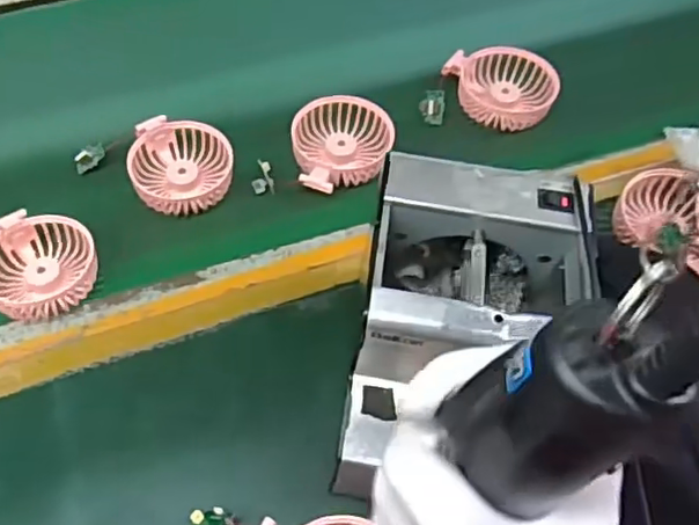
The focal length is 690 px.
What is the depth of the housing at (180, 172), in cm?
61.4
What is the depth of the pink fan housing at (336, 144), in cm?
62.3
